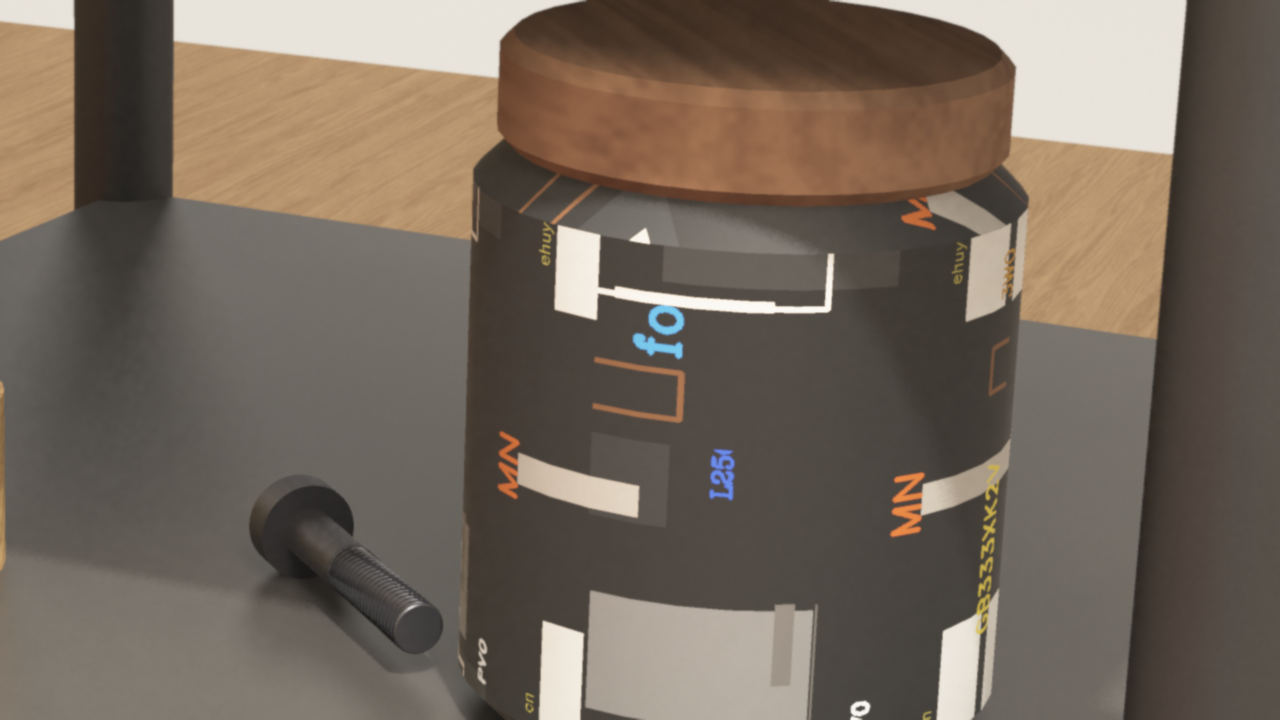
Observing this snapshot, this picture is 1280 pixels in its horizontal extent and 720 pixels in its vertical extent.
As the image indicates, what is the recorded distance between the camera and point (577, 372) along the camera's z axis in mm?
462

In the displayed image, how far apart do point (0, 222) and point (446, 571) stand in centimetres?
407.9

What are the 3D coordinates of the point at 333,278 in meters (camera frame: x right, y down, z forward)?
(-0.062, -0.017, 0.719)

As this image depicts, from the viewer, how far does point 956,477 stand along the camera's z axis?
1.548 ft

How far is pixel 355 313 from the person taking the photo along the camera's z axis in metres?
0.694

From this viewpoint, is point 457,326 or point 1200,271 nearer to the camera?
point 1200,271

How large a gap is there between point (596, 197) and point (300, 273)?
0.884 feet

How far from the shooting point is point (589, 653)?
18.55 inches

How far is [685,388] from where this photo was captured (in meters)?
0.456

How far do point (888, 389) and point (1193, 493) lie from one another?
7.3 cm

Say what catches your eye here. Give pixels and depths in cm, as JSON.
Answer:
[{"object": "jar", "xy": [740, 365], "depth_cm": 45.4}]

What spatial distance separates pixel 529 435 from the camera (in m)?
0.471

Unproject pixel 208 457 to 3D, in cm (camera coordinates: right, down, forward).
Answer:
(-7.4, 1.7, 60.5)

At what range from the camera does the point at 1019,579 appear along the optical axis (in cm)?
56.3

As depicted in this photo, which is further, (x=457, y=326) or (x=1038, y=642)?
(x=457, y=326)

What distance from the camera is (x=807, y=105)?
17.67 inches

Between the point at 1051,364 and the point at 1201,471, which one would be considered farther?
the point at 1051,364
